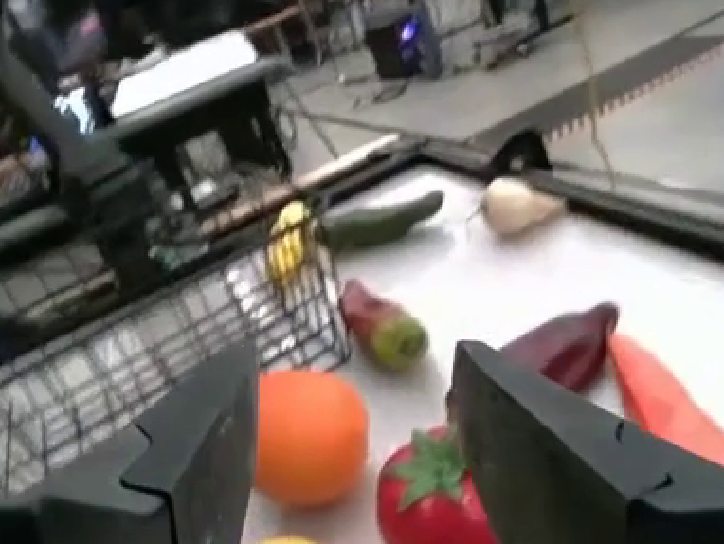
Q: A crop window is centered on the carrot near x=662, y=408. To re-center it on the tomato near x=438, y=539, which way should it slide, left or right?
a) right b) left
A: b
Q: Does nudging the tomato near x=438, y=539 on its left side, as the camera sees it, move it closer or farther, relative to the carrot near x=662, y=408?
a) closer b) farther
A: a
